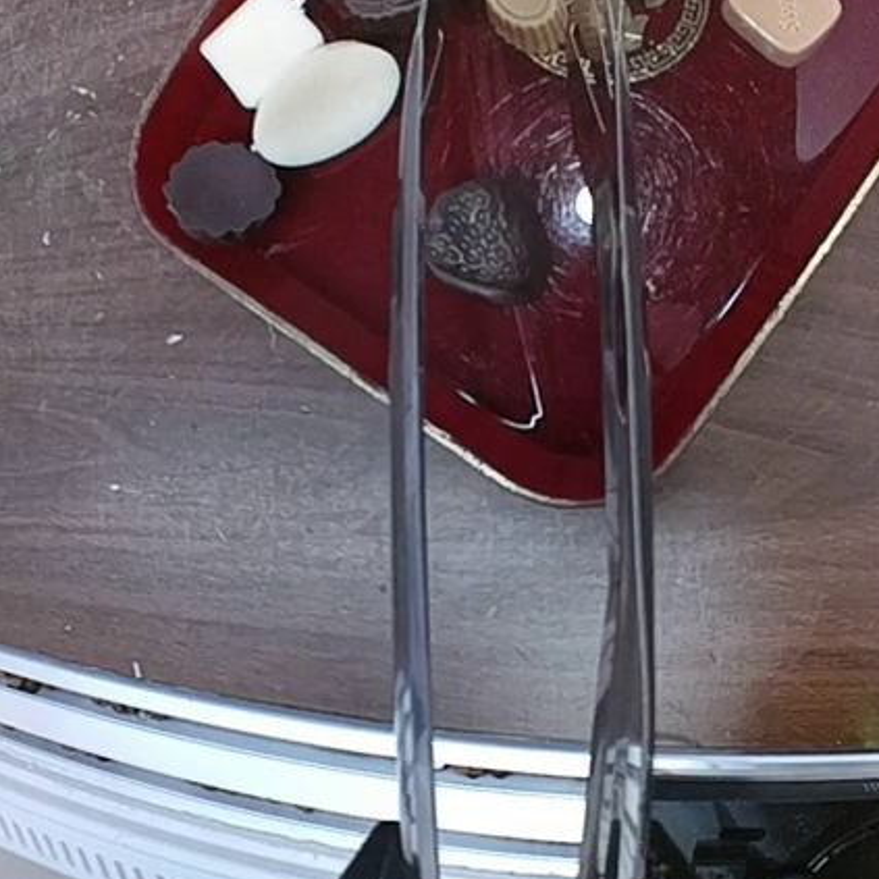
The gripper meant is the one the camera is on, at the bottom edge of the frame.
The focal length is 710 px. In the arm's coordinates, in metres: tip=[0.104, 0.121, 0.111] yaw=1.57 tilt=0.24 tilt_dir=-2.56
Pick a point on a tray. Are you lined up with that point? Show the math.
Tray: pixel (757, 154)
Going straight down, the gripper lands at: (566, 585)
Gap right in the image ≈ 0.051 m
Gap up in the image ≈ 0.116 m
Image right, in the arm's axes = (cos(yaw), sin(yaw)) = (cos(1.57), sin(1.57)) = (0.001, 1.000)
Image up, in the arm's axes = (-sin(yaw), cos(yaw)) = (-1.000, 0.001)
Move = gap right × image right + gap up × image up = 0.051 × (0.001, 1.000) + 0.116 × (-1.000, 0.001) = (-0.116, 0.051) m
Goal = tip + move = (0.104, 0.121) + (-0.116, 0.051) = (-0.012, 0.172) m
Length of the move = √((-0.116)² + 0.051²) = 0.127 m
Lined up (within 0.02 m)? 0.127 ≥ 0.02, so no
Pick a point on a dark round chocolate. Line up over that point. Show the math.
Dark round chocolate: pixel (221, 188)
Going straight down, the gripper lands at: (566, 585)
Gap right in the image ≈ -0.083 m
Gap up in the image ≈ 0.110 m
Image right, in the arm's axes = (cos(yaw), sin(yaw)) = (cos(1.57), sin(1.57)) = (0.001, 1.000)
Image up, in the arm's axes = (-sin(yaw), cos(yaw)) = (-1.000, 0.001)
Move = gap right × image right + gap up × image up = -0.083 × (0.001, 1.000) + 0.110 × (-1.000, 0.001) = (-0.110, -0.083) m
Goal = tip + move = (0.104, 0.121) + (-0.110, -0.083) = (-0.006, 0.038) m
Length of the move = √((-0.110)² + (-0.083)²) = 0.138 m
Lined up before moving (within 0.02 m)? 0.138 ≥ 0.02, so no
